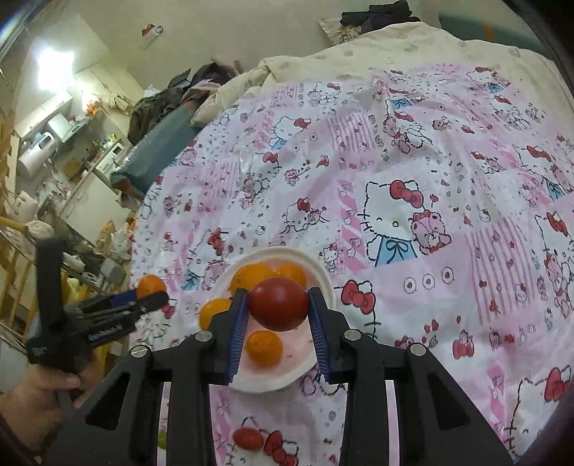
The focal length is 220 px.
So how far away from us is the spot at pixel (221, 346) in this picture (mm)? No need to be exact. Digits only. 73
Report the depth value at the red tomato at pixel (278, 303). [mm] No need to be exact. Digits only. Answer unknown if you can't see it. 106
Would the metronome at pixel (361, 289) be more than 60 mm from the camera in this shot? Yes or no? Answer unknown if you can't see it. unknown
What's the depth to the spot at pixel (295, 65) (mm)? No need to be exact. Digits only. 629
